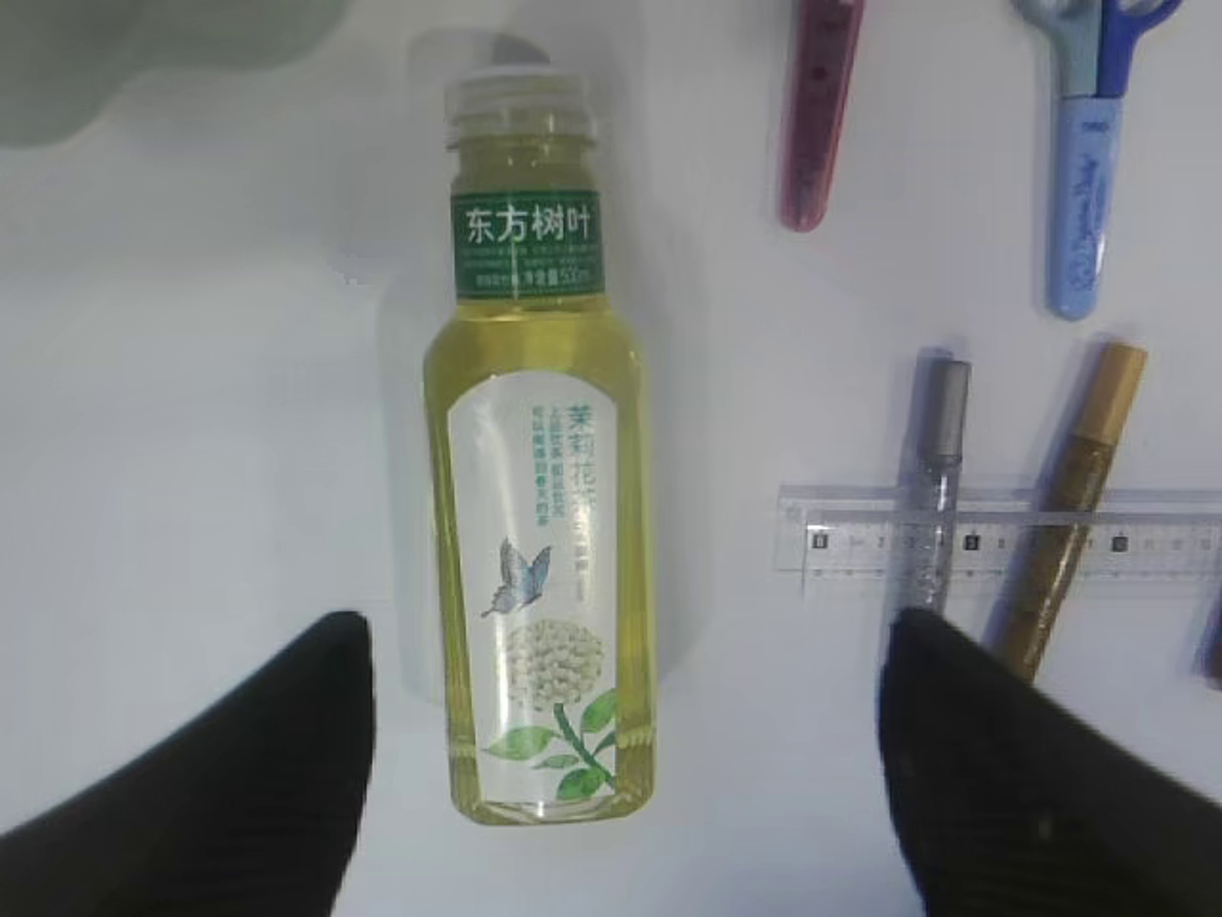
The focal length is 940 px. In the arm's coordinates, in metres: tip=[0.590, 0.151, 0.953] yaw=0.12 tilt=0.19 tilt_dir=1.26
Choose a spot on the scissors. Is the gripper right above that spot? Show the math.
Scissors: at (1096, 33)
Where the gripper would land: (585, 458)
Error right in the image ≈ 0.158 m
Error up in the image ≈ 0.117 m
Image right, in the arm's axes = (cos(yaw), sin(yaw)) = (cos(0.12), sin(0.12)) = (0.993, 0.120)
Image up, in the arm's axes = (-sin(yaw), cos(yaw)) = (-0.120, 0.993)
Move = error right × image right + error up × image up = 0.158 × (0.993, 0.120) + 0.117 × (-0.120, 0.993) = (0.143, 0.135) m
Goal = tip + move = (0.590, 0.151) + (0.143, 0.135) = (0.733, 0.286) m
Distance to move = √(0.143² + 0.135²) = 0.197 m
Lined up (within 0.02 m)? 0.197 ≥ 0.02, so no
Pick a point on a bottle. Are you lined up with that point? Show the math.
Bottle: at (531, 373)
Where the gripper would land: (585, 458)
Error right in the image ≈ -0.013 m
Error up in the image ≈ 0.022 m
Image right, in the arm's axes = (cos(yaw), sin(yaw)) = (cos(0.12), sin(0.12)) = (0.993, 0.120)
Image up, in the arm's axes = (-sin(yaw), cos(yaw)) = (-0.120, 0.993)
Move = error right × image right + error up × image up = -0.013 × (0.993, 0.120) + 0.022 × (-0.120, 0.993) = (-0.016, 0.020) m
Goal = tip + move = (0.590, 0.151) + (-0.016, 0.020) = (0.574, 0.171) m
Distance to move = √((-0.016)² + 0.020²) = 0.026 m
Lined up (within 0.02 m)? 0.026 ≥ 0.02, so no
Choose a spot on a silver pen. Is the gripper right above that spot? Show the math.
Silver pen: at (927, 539)
Where the gripper would land: (585, 458)
Error right in the image ≈ 0.115 m
Error up in the image ≈ -0.041 m
Image right, in the arm's axes = (cos(yaw), sin(yaw)) = (cos(0.12), sin(0.12)) = (0.993, 0.120)
Image up, in the arm's axes = (-sin(yaw), cos(yaw)) = (-0.120, 0.993)
Move = error right × image right + error up × image up = 0.115 × (0.993, 0.120) + (-0.041) × (-0.120, 0.993) = (0.119, -0.027) m
Goal = tip + move = (0.590, 0.151) + (0.119, -0.027) = (0.709, 0.124) m
Distance to move = √(0.119² + (-0.027)²) = 0.122 m
Lined up (within 0.02 m)? 0.122 ≥ 0.02, so no
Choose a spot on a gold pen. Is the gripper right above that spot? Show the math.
Gold pen: at (1079, 476)
Where the gripper would land: (585, 458)
Error right in the image ≈ 0.164 m
Error up in the image ≈ -0.020 m
Image right, in the arm's axes = (cos(yaw), sin(yaw)) = (cos(0.12), sin(0.12)) = (0.993, 0.120)
Image up, in the arm's axes = (-sin(yaw), cos(yaw)) = (-0.120, 0.993)
Move = error right × image right + error up × image up = 0.164 × (0.993, 0.120) + (-0.020) × (-0.120, 0.993) = (0.165, 0.000) m
Goal = tip + move = (0.590, 0.151) + (0.165, 0.000) = (0.755, 0.151) m
Distance to move = √(0.165² + 0.000²) = 0.165 m
Lined up (within 0.02 m)? 0.165 ≥ 0.02, so no
